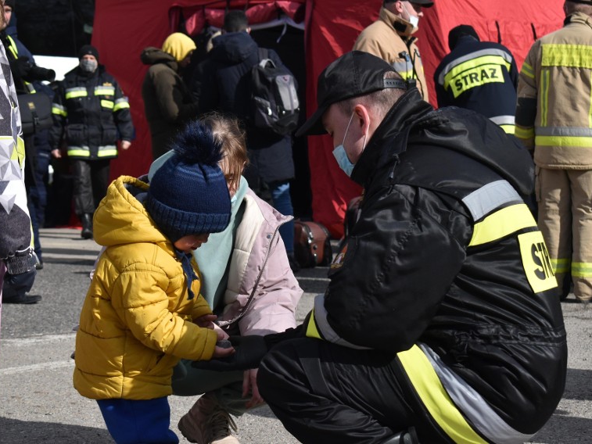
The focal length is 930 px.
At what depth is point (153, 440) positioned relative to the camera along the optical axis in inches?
119

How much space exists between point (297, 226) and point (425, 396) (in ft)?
17.9

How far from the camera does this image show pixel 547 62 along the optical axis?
21.6 ft

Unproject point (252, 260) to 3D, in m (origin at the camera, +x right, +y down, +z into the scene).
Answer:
(-0.15, 0.14, 3.31)

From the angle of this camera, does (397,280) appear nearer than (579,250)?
Yes

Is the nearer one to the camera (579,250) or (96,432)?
(96,432)

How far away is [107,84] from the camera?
33.8 ft

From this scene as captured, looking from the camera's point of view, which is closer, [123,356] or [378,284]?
[378,284]

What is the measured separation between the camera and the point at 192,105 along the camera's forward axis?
779 centimetres

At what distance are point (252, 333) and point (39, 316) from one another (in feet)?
11.0

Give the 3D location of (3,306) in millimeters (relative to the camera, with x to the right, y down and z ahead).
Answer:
(-2044, 593, 6519)

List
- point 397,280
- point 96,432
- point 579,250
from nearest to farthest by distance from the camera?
1. point 397,280
2. point 96,432
3. point 579,250

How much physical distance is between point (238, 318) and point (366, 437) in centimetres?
91

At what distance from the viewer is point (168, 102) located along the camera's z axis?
7678 mm

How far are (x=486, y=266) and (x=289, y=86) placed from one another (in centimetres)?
465

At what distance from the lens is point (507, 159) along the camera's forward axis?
103 inches

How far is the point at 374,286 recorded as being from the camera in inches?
95.5

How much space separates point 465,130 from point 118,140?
8530mm

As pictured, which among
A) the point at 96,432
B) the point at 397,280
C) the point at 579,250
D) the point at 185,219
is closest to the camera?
the point at 397,280

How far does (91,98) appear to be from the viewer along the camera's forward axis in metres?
10.3

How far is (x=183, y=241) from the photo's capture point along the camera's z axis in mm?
2973

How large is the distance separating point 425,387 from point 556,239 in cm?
449

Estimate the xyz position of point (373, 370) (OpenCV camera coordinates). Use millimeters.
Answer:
(218, 417, 2622)
